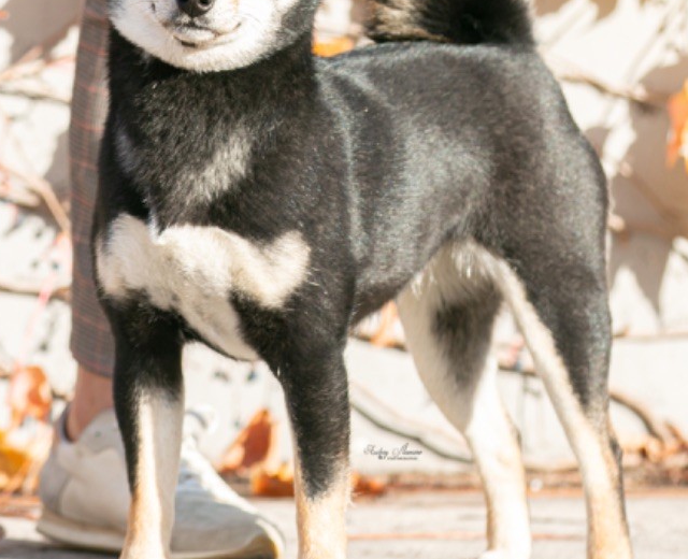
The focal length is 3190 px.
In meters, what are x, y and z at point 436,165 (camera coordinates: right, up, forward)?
(0.15, 0.18, 4.97)

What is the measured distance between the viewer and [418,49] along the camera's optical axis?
523cm

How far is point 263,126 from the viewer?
438 cm

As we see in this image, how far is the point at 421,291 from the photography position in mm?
5563

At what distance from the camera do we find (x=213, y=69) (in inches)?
172

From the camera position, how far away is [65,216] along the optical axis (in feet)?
24.1

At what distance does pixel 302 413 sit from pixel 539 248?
0.90 metres

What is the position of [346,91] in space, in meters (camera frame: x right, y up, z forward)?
(0.00, 0.28, 4.80)

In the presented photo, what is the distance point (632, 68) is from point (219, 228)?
3792 millimetres

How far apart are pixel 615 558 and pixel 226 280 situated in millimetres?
980

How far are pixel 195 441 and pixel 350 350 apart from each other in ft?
5.61

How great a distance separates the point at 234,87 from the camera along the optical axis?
4.39m

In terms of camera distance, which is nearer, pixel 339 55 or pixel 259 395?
pixel 339 55

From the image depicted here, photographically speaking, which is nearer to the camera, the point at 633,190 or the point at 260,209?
the point at 260,209

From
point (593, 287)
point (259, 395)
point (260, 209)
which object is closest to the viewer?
point (260, 209)

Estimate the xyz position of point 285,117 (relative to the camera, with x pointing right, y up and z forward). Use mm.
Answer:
(-81, 225, 4423)

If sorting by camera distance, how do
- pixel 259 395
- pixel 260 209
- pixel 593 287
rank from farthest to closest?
1. pixel 259 395
2. pixel 593 287
3. pixel 260 209

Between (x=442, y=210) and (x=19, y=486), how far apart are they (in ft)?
8.12

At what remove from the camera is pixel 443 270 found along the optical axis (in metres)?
5.45

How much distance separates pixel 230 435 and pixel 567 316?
8.12 feet

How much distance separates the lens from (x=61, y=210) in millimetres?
7311

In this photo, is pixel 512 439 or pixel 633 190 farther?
pixel 633 190

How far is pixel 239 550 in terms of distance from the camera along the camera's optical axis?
5308mm
